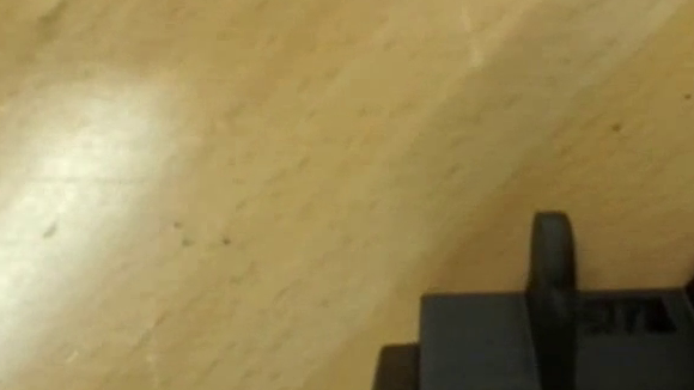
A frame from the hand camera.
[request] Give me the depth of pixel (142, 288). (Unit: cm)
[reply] 17.0 cm
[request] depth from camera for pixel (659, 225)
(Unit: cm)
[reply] 15.1 cm
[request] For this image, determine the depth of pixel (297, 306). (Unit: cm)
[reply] 16.7 cm
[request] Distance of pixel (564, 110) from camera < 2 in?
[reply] nope
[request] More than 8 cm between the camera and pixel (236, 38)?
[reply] yep
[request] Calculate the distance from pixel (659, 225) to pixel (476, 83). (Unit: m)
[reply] 0.042 m
